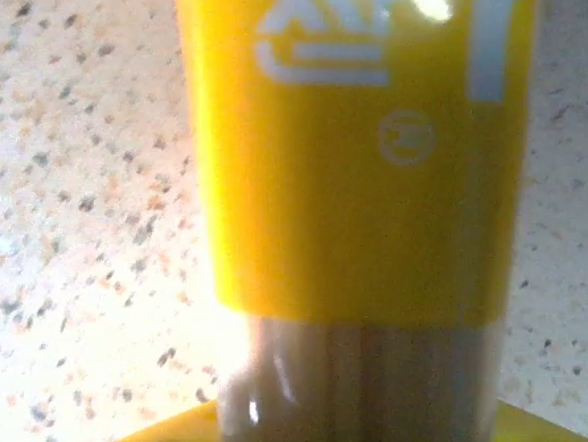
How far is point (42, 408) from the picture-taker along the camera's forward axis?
120mm

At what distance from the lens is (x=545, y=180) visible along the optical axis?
9.2 centimetres

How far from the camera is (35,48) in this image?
0.103 m

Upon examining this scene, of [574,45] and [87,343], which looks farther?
[87,343]

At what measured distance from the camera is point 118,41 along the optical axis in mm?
100

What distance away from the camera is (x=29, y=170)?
0.355ft

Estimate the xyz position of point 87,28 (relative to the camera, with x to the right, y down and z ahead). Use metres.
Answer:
(-0.039, -0.036, 0.100)

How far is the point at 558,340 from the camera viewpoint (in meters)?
0.098

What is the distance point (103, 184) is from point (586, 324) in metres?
0.099

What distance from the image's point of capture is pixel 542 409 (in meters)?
0.102

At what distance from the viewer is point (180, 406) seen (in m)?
0.115

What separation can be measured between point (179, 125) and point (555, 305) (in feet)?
0.266

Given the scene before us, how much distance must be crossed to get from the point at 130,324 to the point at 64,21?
2.40 inches

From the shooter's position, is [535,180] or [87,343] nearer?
[535,180]

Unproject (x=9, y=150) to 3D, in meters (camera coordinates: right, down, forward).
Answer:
(-0.057, -0.014, 0.108)

